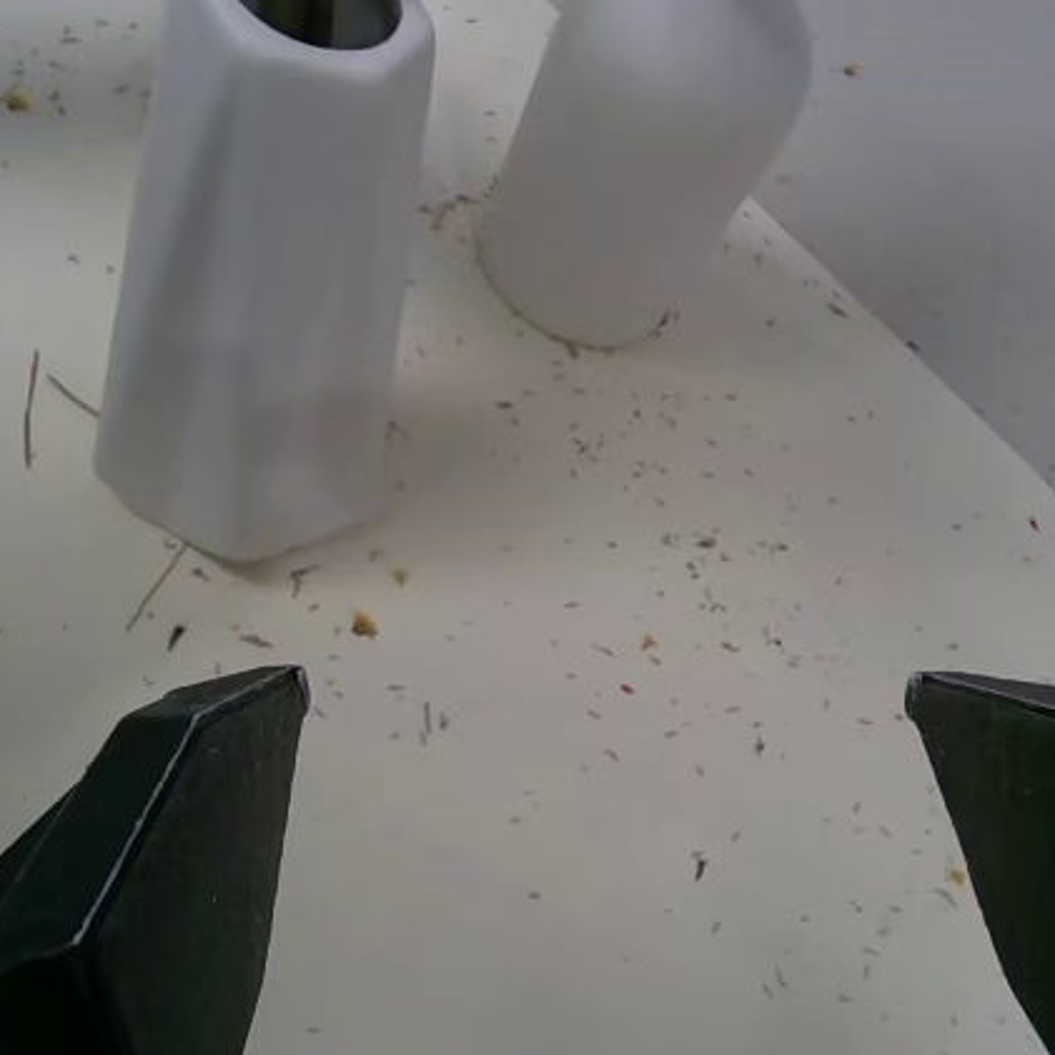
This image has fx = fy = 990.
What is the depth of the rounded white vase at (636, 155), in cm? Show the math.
Actual size ≈ 7.5 cm
Edge pixels: (521, 114), (748, 195)
Size in pixels = √((748 − 521)² + (195 − 114)²) = 241 px
Distance = focal length × actual size / size in pixels = 990 × 7.5 / 241 = 30.8 cm
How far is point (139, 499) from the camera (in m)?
0.26
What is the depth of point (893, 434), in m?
0.40
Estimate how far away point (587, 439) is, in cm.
33.8
